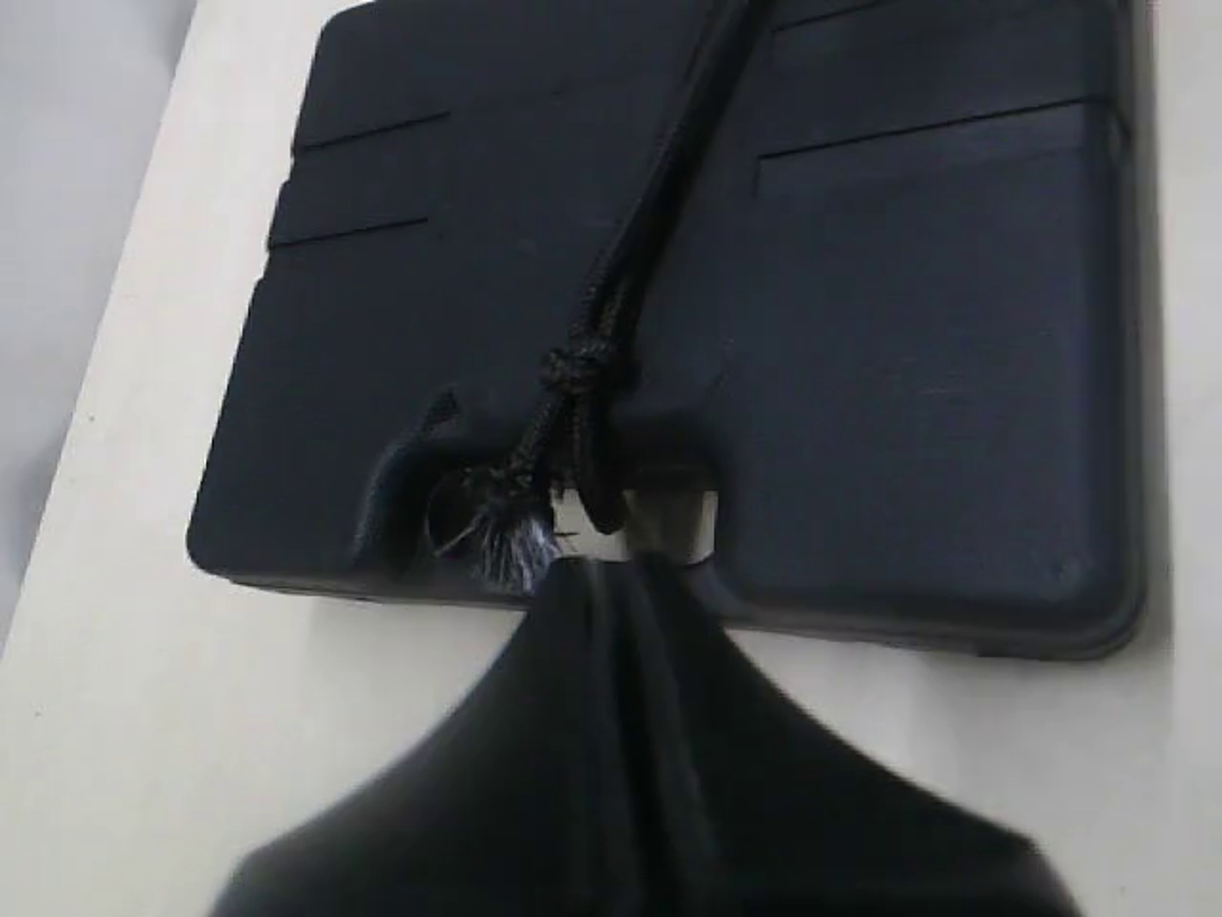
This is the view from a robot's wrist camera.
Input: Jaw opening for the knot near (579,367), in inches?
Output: Approx. 0.5in
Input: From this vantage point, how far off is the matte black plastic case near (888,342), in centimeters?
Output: Approx. 20.4cm
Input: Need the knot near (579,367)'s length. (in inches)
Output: Approx. 0.7in
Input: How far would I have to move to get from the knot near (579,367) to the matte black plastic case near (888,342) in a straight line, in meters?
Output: Approx. 0.071m
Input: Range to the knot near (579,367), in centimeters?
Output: Approx. 22.6cm
